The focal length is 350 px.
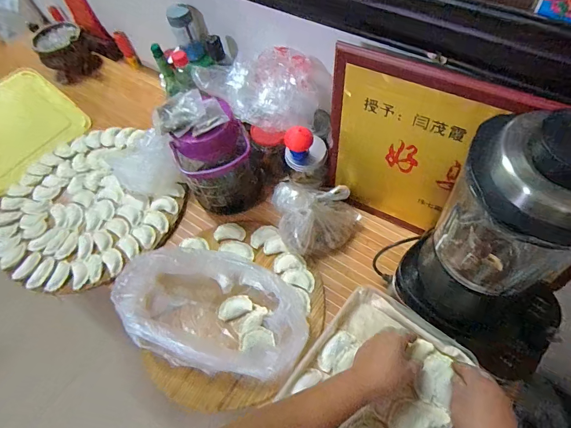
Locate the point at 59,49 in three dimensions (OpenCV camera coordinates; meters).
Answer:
(-0.662, -0.485, 1.086)

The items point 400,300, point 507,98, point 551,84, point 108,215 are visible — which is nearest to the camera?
point 551,84

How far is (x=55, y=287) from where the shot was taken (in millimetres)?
760

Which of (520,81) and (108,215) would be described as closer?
(520,81)

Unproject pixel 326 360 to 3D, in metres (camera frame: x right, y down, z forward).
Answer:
(0.066, 0.233, 0.552)

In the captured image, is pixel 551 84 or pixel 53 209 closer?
pixel 551 84

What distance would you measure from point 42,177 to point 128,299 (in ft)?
1.643

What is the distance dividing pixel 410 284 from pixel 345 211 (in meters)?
0.198

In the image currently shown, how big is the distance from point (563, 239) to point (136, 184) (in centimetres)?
79.8

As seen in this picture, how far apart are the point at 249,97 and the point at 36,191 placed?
0.614 m

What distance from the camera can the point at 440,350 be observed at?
52.8 cm

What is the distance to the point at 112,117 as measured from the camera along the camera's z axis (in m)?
1.089

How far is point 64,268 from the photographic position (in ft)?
2.553

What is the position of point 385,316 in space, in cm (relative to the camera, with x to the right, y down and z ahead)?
(17.0, 17.3, 58.0)

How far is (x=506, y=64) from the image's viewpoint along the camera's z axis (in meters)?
0.460

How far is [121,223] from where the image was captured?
0.826 meters

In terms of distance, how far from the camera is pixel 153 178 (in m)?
0.810

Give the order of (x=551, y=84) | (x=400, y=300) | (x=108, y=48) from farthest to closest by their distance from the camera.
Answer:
(x=108, y=48), (x=400, y=300), (x=551, y=84)

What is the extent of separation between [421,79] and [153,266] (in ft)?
1.804

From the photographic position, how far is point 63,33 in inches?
42.61

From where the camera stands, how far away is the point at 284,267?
0.709 m

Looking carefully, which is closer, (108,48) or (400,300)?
(400,300)

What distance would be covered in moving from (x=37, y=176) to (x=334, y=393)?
0.891 m
